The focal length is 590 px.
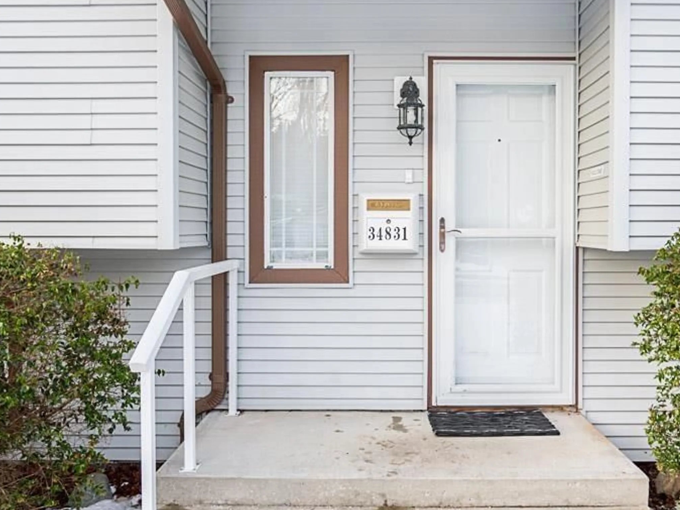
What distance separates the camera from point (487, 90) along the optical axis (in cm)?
363

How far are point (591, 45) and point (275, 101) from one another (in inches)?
75.8

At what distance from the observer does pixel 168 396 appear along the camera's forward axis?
3845mm

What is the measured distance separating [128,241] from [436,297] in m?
1.81

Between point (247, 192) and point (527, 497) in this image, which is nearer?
point (527, 497)

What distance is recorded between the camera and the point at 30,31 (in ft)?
10.7

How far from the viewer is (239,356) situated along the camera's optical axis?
3.79 meters

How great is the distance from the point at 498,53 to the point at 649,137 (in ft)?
3.46

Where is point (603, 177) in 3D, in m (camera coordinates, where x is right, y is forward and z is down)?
(1.46, 3.16, -0.43)

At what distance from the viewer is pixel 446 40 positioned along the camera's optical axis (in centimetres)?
357

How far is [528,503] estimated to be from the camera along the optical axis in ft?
8.67

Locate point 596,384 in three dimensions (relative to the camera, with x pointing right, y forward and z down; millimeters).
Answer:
(1586, 3567, 793)

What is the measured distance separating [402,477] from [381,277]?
1.32 m

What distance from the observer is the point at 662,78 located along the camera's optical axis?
2.99 m

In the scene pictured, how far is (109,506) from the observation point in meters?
3.33

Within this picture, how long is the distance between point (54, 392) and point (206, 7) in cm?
235

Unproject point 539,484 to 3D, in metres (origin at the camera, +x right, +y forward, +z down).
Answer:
(0.90, 2.65, 1.03)

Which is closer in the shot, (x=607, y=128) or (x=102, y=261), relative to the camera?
(x=607, y=128)

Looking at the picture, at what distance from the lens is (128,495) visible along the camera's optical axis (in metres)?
3.49

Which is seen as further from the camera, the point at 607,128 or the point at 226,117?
the point at 226,117

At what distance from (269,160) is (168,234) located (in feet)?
2.84
